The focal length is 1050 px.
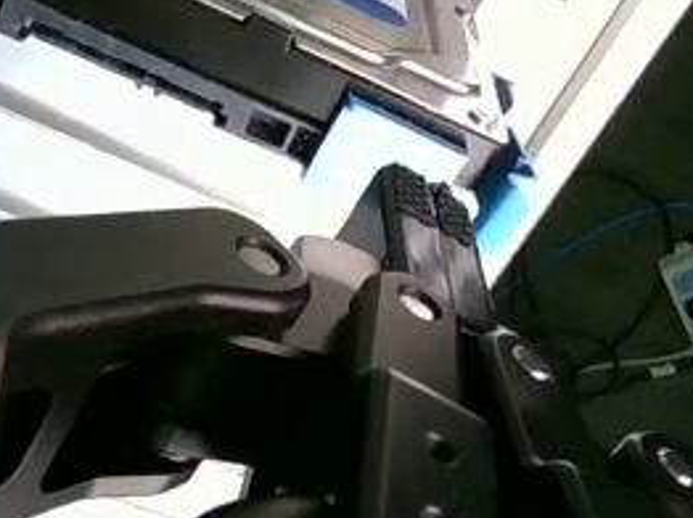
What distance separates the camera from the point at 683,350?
4.731 feet

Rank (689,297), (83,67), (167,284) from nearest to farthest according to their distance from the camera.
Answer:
(167,284), (83,67), (689,297)

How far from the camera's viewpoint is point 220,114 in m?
0.201

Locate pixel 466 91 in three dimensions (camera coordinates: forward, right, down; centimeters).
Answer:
(21.3, 2.4, -3.4)

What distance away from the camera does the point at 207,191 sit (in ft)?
1.261

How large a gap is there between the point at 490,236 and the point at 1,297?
128 millimetres

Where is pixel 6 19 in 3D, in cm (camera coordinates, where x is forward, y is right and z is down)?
(19.0, -6.1, -4.3)

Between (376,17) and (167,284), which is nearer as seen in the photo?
(167,284)

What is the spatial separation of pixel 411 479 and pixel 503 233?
0.395ft

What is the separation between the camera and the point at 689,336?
1.431 m

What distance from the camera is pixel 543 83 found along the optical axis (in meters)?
0.364

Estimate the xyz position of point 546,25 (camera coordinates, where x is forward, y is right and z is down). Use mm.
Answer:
(352, 66, -78)

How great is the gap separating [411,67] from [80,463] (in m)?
0.125

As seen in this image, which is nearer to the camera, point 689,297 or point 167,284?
point 167,284

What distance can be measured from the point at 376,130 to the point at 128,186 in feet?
0.673

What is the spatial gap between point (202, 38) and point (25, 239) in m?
0.102

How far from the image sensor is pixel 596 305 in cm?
141.4

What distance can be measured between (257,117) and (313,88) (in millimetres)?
12

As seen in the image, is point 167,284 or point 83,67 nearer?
point 167,284

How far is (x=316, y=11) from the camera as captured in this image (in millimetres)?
207

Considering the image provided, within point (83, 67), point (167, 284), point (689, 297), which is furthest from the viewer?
point (689, 297)

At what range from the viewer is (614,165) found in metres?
1.306

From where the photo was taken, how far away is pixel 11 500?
0.094m
